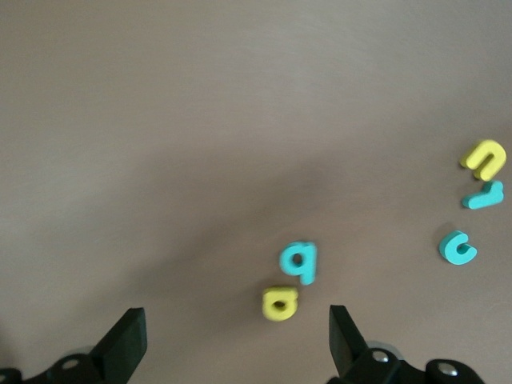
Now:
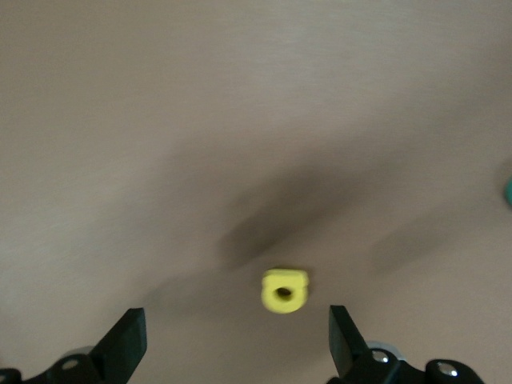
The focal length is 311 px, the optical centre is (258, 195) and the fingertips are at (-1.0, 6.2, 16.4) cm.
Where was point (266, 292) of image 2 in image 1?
[265, 305]
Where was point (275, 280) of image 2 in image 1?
[272, 296]
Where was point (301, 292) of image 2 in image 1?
[293, 303]
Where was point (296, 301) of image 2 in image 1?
[289, 310]
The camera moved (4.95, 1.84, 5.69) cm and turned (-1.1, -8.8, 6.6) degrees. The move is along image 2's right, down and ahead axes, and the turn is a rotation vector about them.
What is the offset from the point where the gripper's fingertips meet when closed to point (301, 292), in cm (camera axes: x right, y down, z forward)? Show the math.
Same point in image 1: (293, 303)
Lens distortion: small
Corrected for the turn = (293, 303) rotated by (1.1, 8.8, -6.6) degrees = (354, 292)
Disparity in x = 354 - 301 = 53 px
Pixels from centre = 354 - 258 = 96 px
Depth = (focal length * move right - pixels from centre * move ahead) / disparity = (311 * 4.95 - 96 * 5.69) / 53 = (1539.45 - 546.24) / 53 = 993.21 / 53 = 18.7 cm
Right of the camera = (x - centre x) * depth / focal length = (301 - 258) * 18.7 / 311 = 2.6 cm
Down from the camera = (y - centre y) * depth / focal length = (292 - 195) * 18.7 / 311 = 5.8 cm
From the fingertips = (right, down, depth) - fingertips = (2.6, 5.8, 18.7) - (-1.0, 6.2, 16.4) = (3.6, -0.4, 2.3) cm
If I closed now, would that point be between the fingertips? no
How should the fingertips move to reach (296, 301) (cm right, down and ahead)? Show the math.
Same point in image 1: (289, 310)
Lens distortion: small
Corrected for the turn = (289, 310) rotated by (1.1, 8.8, -6.6) degrees = (351, 299)
Disparity in x = 351 - 296 = 55 px
Pixels from centre = 351 - 258 = 93 px
Depth = (focal length * move right - pixels from centre * move ahead) / disparity = (311 * 4.95 - 93 * 5.69) / 55 = (1539.45 - 529.17) / 55 = 1010.28 / 55 = 18.4 cm
Right of the camera = (x - centre x) * depth / focal length = (296 - 258) * 18.4 / 311 = 2.2 cm
Down from the camera = (y - centre y) * depth / focal length = (301 - 195) * 18.4 / 311 = 6.3 cm
From the fingertips = (right, down, depth) - fingertips = (2.2, 6.3, 18.4) - (-1.0, 6.2, 16.4) = (3.2, 0.1, 2.0) cm
If I closed now, would that point be between the fingertips? no
